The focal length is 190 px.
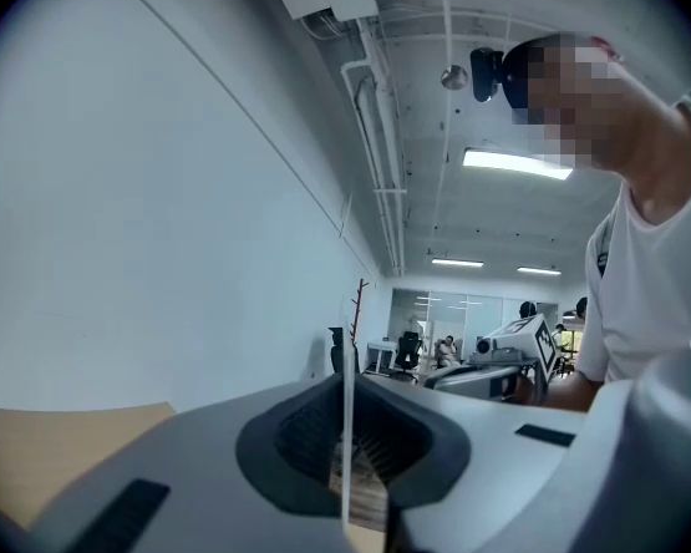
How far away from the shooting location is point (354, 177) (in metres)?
2.318

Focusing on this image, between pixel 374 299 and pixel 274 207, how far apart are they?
3356mm

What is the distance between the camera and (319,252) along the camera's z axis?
165.1cm

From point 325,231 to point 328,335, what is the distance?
1093 millimetres

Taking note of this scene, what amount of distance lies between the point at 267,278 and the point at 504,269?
18.543 feet

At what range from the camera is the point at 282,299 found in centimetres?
121.0

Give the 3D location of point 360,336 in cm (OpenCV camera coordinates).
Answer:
(27.9, 112.3, 338.2)

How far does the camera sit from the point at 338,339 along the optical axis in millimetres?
1637

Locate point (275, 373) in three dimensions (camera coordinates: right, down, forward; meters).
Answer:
(-0.484, 0.671, 1.172)

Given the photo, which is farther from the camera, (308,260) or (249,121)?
(308,260)

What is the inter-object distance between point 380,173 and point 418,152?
3.988 feet

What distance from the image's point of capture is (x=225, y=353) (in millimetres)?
800

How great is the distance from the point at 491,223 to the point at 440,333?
2835mm

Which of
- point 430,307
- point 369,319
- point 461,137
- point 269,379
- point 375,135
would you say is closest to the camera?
point 269,379

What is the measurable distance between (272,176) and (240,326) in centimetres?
87.7

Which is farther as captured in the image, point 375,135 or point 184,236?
point 375,135

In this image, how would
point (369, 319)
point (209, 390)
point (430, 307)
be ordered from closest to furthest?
point (209, 390) < point (369, 319) < point (430, 307)

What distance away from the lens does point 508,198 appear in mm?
2692

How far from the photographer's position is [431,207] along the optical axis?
11.851ft

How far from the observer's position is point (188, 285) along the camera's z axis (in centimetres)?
62.2

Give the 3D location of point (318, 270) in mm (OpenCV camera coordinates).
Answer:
(-243, -50, 1651)

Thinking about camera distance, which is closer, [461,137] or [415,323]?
[461,137]

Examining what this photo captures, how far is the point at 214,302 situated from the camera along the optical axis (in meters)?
0.744
